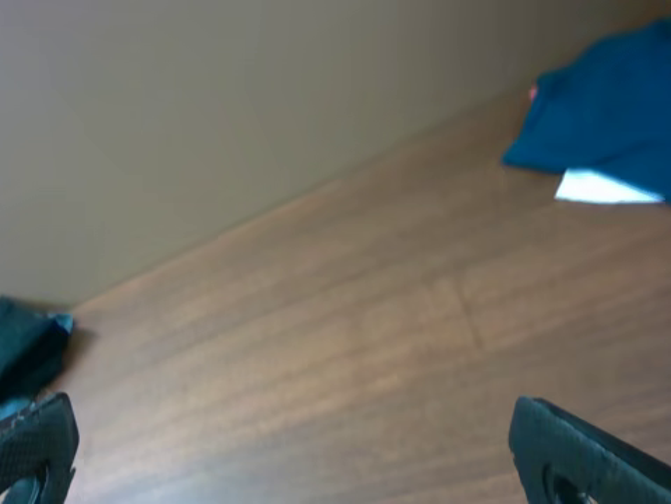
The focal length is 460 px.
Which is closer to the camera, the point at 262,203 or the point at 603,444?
the point at 603,444

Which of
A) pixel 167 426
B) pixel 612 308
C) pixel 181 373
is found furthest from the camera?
pixel 181 373

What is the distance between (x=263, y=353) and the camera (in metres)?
0.484

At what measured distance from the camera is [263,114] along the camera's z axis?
60.3 centimetres

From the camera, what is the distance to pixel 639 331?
341mm

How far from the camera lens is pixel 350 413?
0.388 m

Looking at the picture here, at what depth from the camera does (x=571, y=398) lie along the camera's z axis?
0.326 metres

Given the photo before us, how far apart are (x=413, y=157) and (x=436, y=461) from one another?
42.0cm

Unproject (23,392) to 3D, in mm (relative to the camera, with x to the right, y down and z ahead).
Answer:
(-430, 193, 590)

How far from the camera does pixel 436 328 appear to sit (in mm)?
416

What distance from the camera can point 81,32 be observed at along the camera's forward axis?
19.80 inches

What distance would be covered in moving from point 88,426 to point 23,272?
332mm

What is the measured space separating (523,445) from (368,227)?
478 mm

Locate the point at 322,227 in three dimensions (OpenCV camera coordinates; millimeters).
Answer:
(-19, -33, 612)

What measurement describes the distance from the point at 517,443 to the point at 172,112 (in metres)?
0.589

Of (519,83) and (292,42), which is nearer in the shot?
(292,42)

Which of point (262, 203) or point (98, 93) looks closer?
point (98, 93)

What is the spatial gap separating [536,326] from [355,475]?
0.185m

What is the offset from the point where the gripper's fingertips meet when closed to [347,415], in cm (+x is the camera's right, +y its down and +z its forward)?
(1.7, 10.4, 29.3)

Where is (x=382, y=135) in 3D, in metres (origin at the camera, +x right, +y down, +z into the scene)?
(0.066, -0.167, 0.653)

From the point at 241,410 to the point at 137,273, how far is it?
1.322 feet

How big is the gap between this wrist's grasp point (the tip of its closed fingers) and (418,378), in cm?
31.0

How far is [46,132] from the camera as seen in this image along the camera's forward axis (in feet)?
1.860

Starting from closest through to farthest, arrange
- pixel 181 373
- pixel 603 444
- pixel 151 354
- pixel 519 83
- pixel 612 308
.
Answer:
pixel 603 444
pixel 612 308
pixel 181 373
pixel 151 354
pixel 519 83

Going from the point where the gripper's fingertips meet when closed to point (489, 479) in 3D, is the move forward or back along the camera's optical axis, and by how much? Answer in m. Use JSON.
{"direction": "forward", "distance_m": 0.214}

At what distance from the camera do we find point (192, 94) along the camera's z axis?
57.0 cm

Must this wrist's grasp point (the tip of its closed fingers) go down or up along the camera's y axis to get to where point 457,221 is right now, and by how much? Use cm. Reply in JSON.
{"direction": "up", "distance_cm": 6.8}
